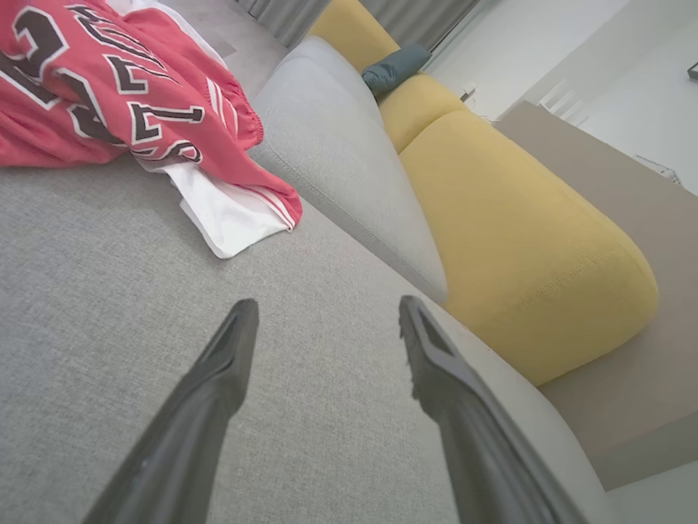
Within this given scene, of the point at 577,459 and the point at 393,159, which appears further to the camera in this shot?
the point at 393,159

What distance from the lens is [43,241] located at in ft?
0.566

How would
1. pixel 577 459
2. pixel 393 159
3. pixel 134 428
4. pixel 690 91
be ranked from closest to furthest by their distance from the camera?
1. pixel 134 428
2. pixel 577 459
3. pixel 393 159
4. pixel 690 91

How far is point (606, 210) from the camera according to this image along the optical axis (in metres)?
1.086

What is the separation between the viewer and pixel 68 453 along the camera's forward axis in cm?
13.0

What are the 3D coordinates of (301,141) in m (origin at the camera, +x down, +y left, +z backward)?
(-0.223, 0.090, -0.665)

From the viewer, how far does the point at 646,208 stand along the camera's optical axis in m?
1.004

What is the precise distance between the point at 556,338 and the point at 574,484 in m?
0.347

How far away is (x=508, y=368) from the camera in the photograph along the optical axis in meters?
0.655

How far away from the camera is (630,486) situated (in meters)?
0.881

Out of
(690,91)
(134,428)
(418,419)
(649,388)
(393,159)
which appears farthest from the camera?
(690,91)

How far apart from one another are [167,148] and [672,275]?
3.559ft

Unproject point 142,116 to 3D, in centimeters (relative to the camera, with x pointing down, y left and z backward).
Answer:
(-9.2, 13.0, -21.6)

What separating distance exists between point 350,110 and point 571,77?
124.8 centimetres

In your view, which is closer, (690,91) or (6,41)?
(6,41)

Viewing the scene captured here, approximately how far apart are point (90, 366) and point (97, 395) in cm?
1.4

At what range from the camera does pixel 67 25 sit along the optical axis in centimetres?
19.1

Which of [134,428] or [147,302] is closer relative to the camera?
[134,428]

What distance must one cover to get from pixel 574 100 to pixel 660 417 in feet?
5.175

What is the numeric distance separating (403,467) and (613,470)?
84.7 cm

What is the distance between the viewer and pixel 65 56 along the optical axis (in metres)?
0.184

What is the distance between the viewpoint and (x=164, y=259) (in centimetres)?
22.0

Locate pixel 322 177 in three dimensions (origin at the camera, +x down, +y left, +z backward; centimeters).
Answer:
(-15.3, 4.9, -64.7)
